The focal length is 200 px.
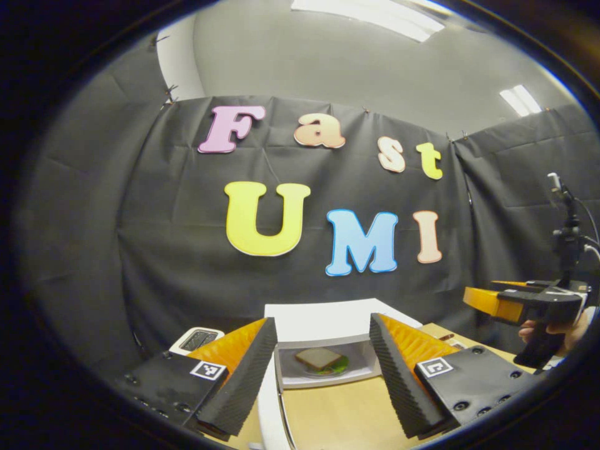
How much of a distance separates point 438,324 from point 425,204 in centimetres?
78.3

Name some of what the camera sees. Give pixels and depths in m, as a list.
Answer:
- white toaster [198,339]: 0.454 m
- white microwave [325,320]: 0.508 m

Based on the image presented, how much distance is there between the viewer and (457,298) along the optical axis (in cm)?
81.0

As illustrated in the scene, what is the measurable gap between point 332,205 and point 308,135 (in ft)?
1.355

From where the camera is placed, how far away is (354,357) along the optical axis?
52.2cm

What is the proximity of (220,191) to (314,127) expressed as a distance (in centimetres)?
57.7

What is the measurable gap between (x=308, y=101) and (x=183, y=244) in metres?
1.037

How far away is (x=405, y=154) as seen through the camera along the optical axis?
3.177ft

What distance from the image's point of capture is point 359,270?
0.827m

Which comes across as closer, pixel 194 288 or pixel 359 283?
pixel 194 288

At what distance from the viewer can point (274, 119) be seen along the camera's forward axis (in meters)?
0.880

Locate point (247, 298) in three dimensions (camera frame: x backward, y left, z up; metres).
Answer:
(-0.717, 0.213, -0.323)

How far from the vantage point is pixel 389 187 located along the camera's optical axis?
0.907 metres

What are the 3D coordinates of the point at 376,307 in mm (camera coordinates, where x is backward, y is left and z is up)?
(-584, -252, -315)

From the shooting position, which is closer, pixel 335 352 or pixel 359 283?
pixel 335 352

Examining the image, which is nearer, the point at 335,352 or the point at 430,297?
the point at 335,352

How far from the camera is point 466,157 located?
3.144 ft

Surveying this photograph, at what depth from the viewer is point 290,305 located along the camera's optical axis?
63.5 centimetres
